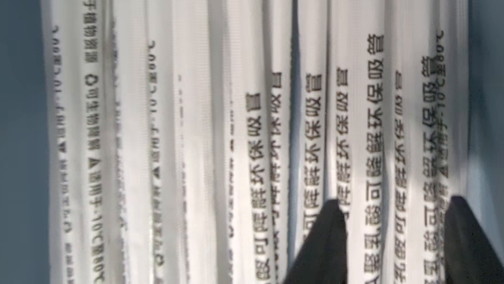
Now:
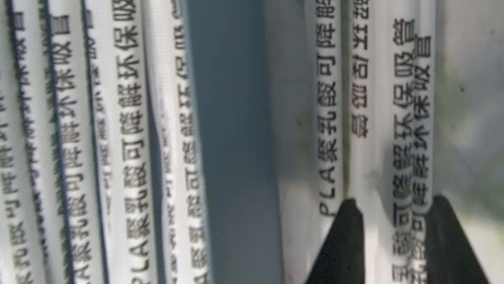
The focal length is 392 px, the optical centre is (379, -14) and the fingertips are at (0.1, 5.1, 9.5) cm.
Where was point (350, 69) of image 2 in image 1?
out of view
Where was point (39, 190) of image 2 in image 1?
[277, 229]
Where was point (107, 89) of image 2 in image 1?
[354, 137]
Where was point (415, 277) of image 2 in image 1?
out of view
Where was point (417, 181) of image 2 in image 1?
out of view
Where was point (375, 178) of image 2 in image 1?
out of view
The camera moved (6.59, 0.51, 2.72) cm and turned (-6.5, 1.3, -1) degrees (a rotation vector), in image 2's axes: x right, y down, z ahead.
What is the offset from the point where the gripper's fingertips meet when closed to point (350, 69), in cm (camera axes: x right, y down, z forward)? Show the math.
In image 1: out of view, so can't triangulate
Depth by eye ≈ 11.0 cm
Right of the camera = (x - centre x) * depth / focal length = (350 - 379) * 11.0 / 392 = -0.8 cm
Down from the camera = (y - centre y) * depth / focal length = (69 - (-14)) * 11.0 / 392 = 2.3 cm
From the fingertips = (right, down, depth) - fingertips = (-0.8, 2.3, 11.0) - (0.1, 5.1, 9.5) = (-0.9, -2.8, 1.5) cm
Between the fingers? no
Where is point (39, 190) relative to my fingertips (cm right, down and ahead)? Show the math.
In image 1: (277, 229)
Lens distortion: small
With the camera's turn undone = (277, 229) rotated by (6.5, -1.3, 1) degrees = (270, 171)
Disparity in x = 270 - 39 = 231 px
Pixels from centre = 270 - 379 = -109 px
Depth = (focal length * move right - pixels from centre * move ahead) / disparity = (392 * 6.59 - (-109) * 2.72) / 231 = (2583.28 - (-296.48)) / 231 = 2879.76 / 231 = 12.5 cm
Right of the camera ≈ -10.9 cm
Down from the camera ≈ 6.1 cm
From the fingertips = (right, down, depth) - fingertips = (-10.9, 6.1, 12.5) - (0.1, 5.1, 9.5) = (-11.0, 1.0, 3.0) cm
Between the fingers? no
